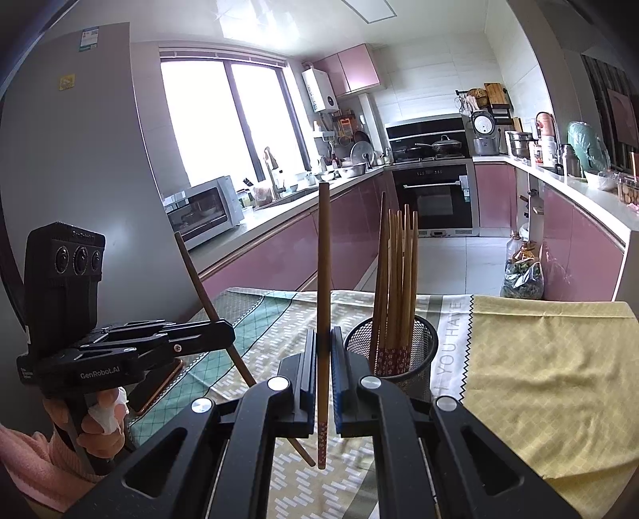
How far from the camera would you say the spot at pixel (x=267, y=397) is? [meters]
Roughly 0.071 m from the viewpoint.
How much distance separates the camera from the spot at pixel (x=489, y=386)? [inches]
The spot at pixel (x=489, y=386) sits about 8.4 in away.
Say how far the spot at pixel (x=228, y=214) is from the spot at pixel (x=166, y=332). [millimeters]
Straight line: 993 mm.
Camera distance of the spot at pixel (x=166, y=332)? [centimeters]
Close to 13.3 cm.
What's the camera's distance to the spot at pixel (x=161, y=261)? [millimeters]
The depth is 565 mm.
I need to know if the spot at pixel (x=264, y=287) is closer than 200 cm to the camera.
Yes
